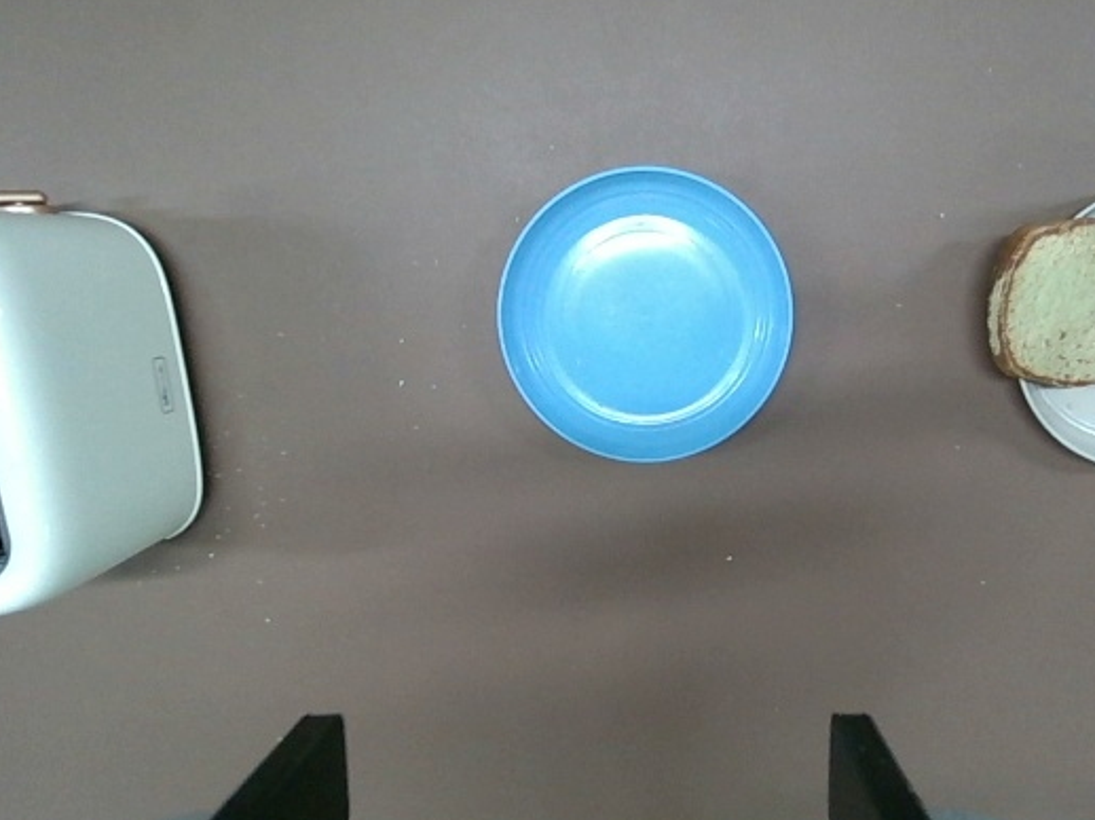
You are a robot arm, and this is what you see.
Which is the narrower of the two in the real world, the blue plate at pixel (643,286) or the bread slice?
bread slice

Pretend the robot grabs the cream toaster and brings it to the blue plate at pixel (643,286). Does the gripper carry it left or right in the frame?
right

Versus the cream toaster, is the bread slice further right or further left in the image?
right

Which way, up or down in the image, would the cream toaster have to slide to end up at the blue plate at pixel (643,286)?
up

